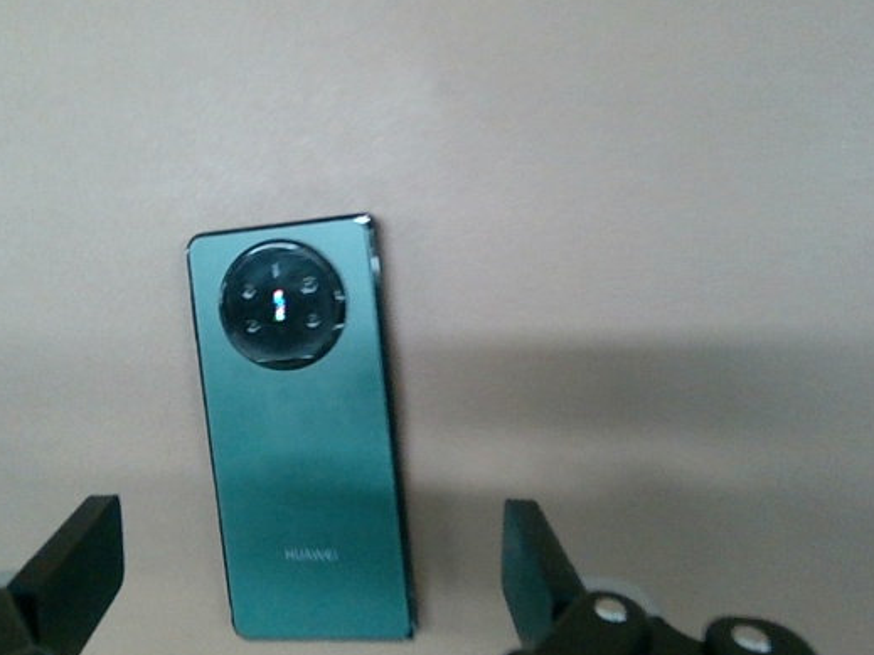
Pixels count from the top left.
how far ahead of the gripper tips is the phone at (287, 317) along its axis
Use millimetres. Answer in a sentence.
Along the gripper's pointing direction, the phone at (287, 317) lies ahead of the fingertips by 74 mm.

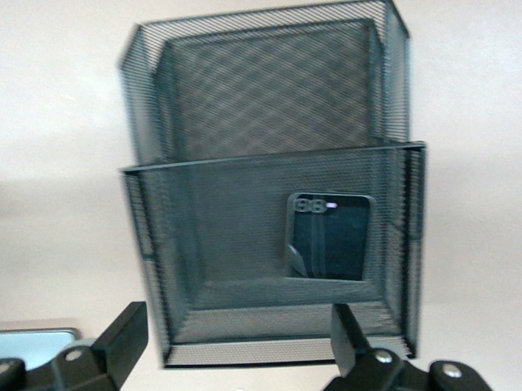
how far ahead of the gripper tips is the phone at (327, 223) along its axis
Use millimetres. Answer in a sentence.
Along the gripper's pointing direction, the phone at (327, 223) lies ahead of the fingertips by 126 mm.

